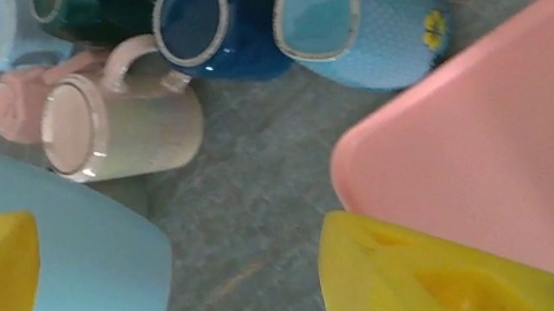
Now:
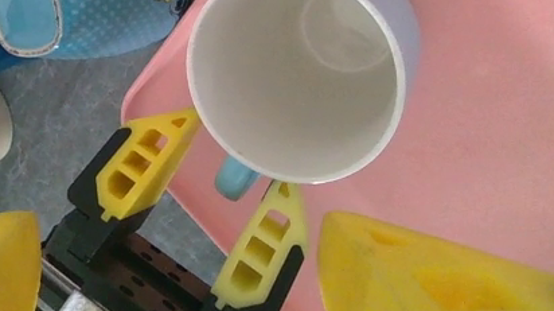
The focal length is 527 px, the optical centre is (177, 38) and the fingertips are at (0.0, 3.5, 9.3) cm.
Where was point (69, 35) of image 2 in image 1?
[355, 49]
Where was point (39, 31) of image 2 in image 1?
[326, 39]
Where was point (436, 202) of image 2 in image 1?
out of view
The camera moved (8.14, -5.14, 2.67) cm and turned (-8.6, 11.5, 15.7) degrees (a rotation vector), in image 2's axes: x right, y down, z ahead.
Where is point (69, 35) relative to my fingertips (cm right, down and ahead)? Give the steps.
In image 1: (355, 49)
Lens distortion: small
With the camera's turn undone = (355, 49) rotated by (8.6, -11.5, -15.7) degrees = (232, -62)
Parallax in x = 232 − 69 = 163 px
Pixels from centre = 232 − 177 = 55 px
Depth = (focal length × move right − pixels from centre × move ahead) ÷ parallax = (527 × 8.14 − 55 × 2.67) ÷ 163 = (4289.78 − 146.85) ÷ 163 = 4142.93 ÷ 163 = 25.4 cm
Right of the camera = (x − centre x) × depth ÷ focal length = (69 − 177) × 25.4 ÷ 527 = -5.2 cm
Down from the camera = (y − centre y) × depth ÷ focal length = (35 − 38) × 25.4 ÷ 527 = -0.1 cm
Offset = (right, down, depth) − fingertips = (-5.2, -0.1, 25.4) − (0.0, 3.5, 9.3) = (-5.2, -3.6, 16.1) cm
If I closed now, would that point be between the fingertips? no
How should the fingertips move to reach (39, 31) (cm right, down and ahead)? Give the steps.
In image 1: (326, 39)
Lens distortion: small
With the camera's turn undone = (326, 39) rotated by (8.6, -11.5, -15.7) degrees = (203, -64)
Parallax in x = 203 − 39 = 164 px
Pixels from centre = 203 − 177 = 26 px
Depth = (focal length × move right − pixels from centre × move ahead) ÷ parallax = (527 × 8.14 − 26 × 2.67) ÷ 164 = (4289.78 − 69.42) ÷ 164 = 4220.36 ÷ 164 = 25.7 cm
Right of the camera = (x − centre x) × depth ÷ focal length = (39 − 177) × 25.7 ÷ 527 = -6.7 cm
Down from the camera = (y − centre y) × depth ÷ focal length = (31 − 38) × 25.7 ÷ 527 = -0.3 cm
Offset = (right, down, depth) − fingertips = (-6.7, -0.3, 25.7) − (0.0, 3.5, 9.3) = (-6.7, -3.8, 16.4) cm
If I closed now, would that point be between the fingertips? no
